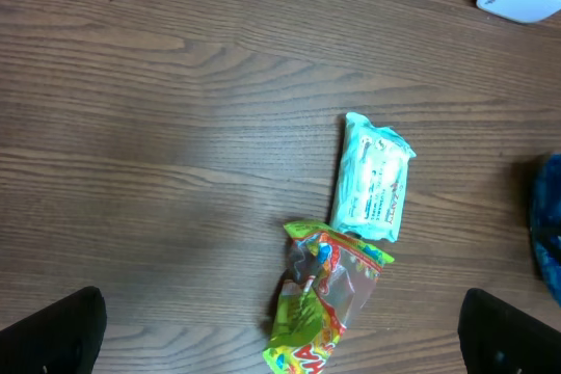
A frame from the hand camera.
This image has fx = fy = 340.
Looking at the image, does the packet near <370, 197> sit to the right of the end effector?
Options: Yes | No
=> Yes
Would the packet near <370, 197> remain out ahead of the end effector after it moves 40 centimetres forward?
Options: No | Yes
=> No
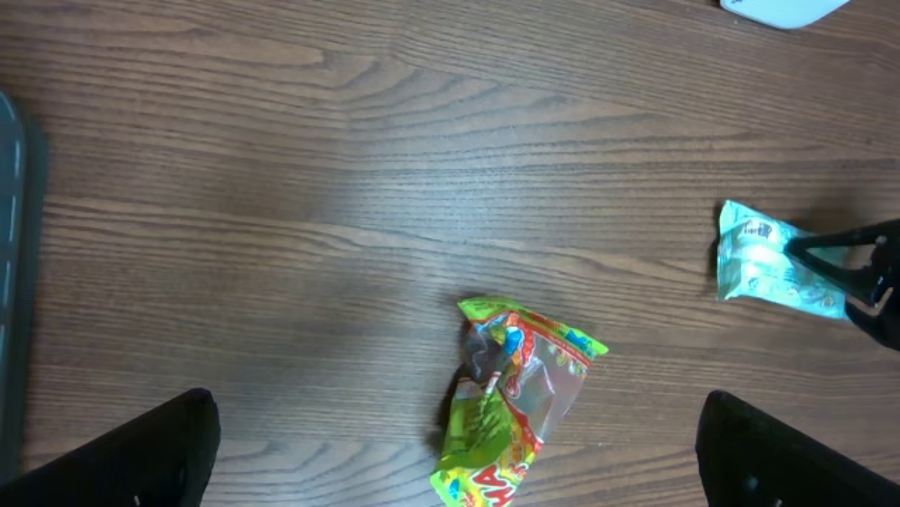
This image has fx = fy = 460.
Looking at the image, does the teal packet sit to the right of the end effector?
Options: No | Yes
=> Yes
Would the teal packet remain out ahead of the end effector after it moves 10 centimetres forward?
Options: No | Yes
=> Yes
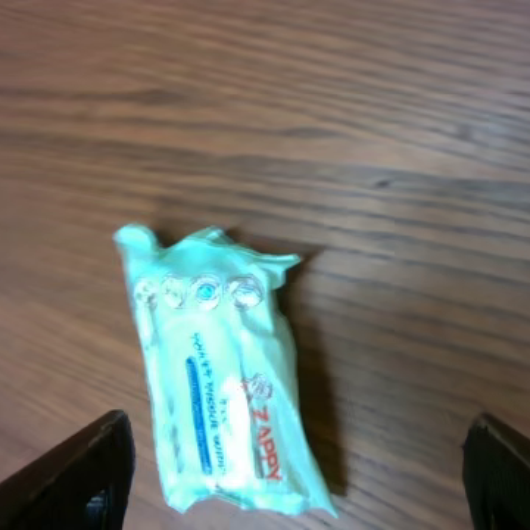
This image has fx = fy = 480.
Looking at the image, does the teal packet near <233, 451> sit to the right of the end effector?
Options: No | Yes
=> No
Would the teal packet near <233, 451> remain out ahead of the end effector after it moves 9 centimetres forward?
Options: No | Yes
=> No
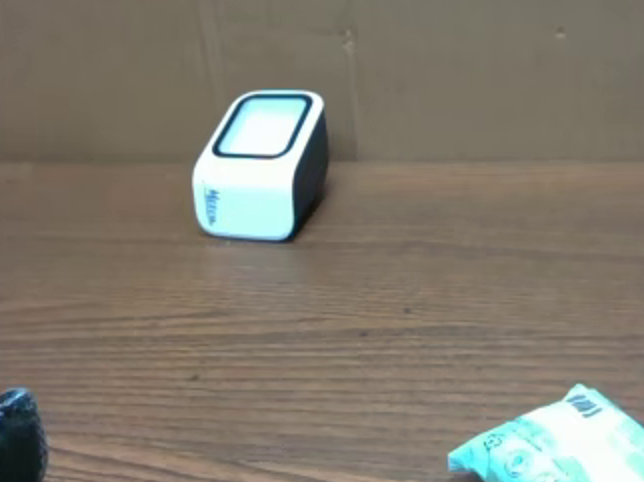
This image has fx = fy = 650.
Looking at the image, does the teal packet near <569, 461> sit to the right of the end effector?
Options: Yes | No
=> Yes
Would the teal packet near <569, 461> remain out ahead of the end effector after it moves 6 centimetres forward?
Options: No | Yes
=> Yes
